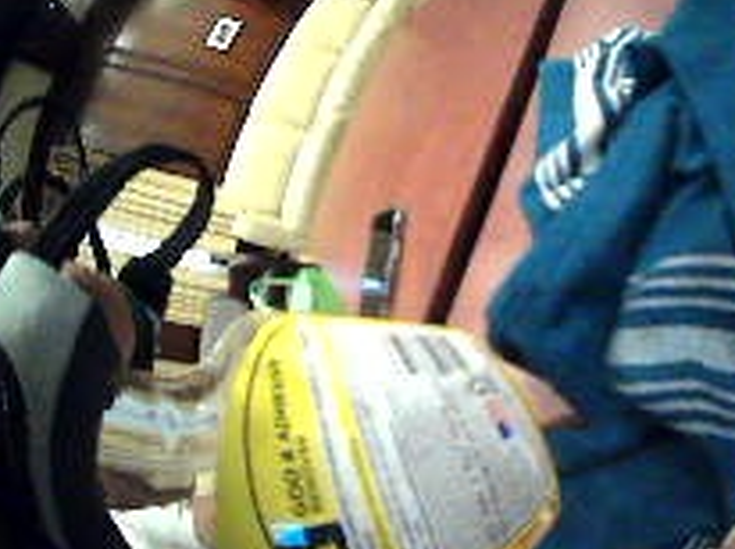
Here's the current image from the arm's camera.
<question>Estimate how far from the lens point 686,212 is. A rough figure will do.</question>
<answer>About 7 centimeters</answer>
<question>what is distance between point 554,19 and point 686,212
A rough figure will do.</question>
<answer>About 26 centimeters</answer>
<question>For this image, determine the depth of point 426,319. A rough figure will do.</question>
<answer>About 28 centimeters</answer>
